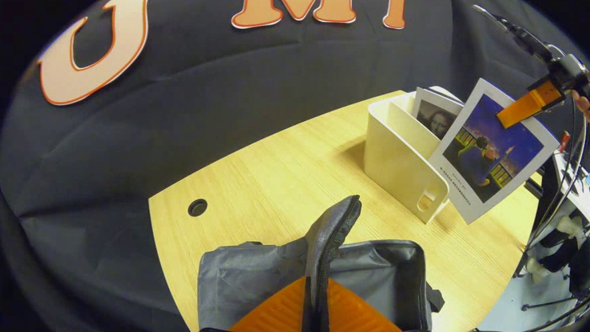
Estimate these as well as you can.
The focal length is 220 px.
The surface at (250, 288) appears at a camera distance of 0.293 m.
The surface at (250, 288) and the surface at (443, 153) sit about 0.443 m from each other.
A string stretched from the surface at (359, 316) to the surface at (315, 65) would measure 0.656 m.
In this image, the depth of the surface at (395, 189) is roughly 0.441 m.
